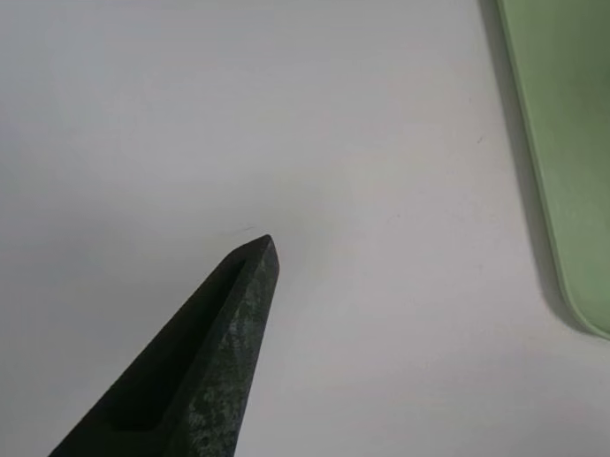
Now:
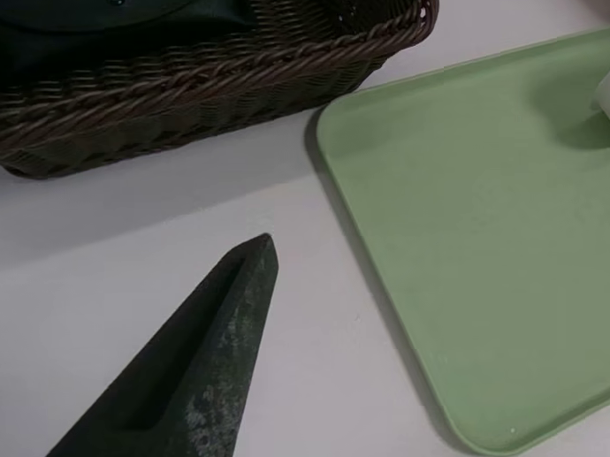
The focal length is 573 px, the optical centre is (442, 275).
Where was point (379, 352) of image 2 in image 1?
[500, 188]
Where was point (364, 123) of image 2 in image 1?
out of view
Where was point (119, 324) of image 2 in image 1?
[204, 85]
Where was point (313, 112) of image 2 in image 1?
out of view
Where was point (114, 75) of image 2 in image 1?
out of view
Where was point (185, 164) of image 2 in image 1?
out of view
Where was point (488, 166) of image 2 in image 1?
out of view
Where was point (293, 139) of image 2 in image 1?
out of view
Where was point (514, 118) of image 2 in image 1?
out of view
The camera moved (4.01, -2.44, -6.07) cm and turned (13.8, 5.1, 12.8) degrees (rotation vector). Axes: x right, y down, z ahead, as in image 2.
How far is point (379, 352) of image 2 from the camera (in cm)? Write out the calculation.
Match in image 1: (500, 188)
Lens distortion: small
Without the rotation = (500, 188) rotated by (-13.8, -5.1, -12.8) degrees = (444, 321)
Parallax in x = 444 − 379 = 65 px
Pixels from centre = 444 − 442 = 2 px
Depth = (focal length × move right − pixels from centre × move ahead) ÷ parallax = (573 × 4.01 − 2 × (-6.07)) ÷ 65 = (2297.73 − (-12.14)) ÷ 65 = 2309.87 ÷ 65 = 35.5 cm
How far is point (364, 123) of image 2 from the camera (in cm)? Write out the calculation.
Match in image 1: out of view, so can't triangulate
Estimated depth ≈ 41.1 cm
